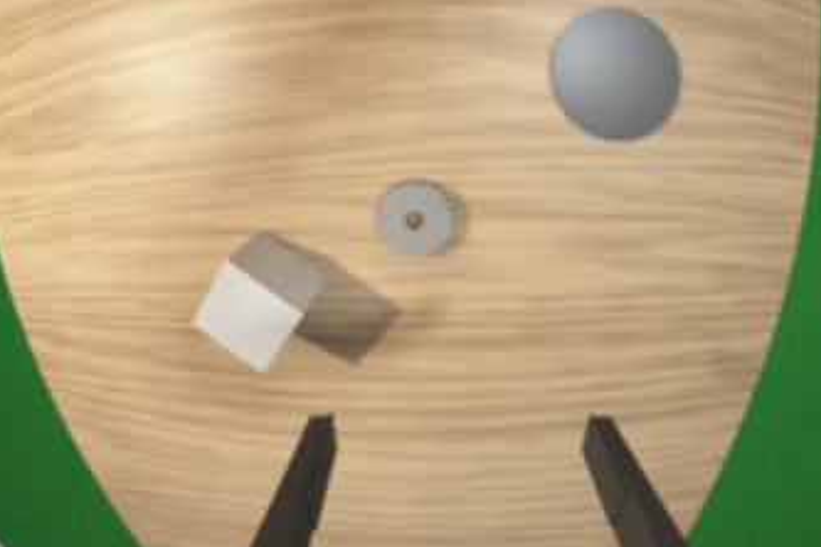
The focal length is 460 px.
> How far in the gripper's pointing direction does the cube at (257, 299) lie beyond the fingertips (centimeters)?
12.0 cm
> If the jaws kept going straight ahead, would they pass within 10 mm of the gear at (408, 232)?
no
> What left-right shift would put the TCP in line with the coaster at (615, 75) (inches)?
3.9 in right
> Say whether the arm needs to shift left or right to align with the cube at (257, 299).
left
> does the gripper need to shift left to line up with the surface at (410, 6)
yes
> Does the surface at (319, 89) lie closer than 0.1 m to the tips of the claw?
no
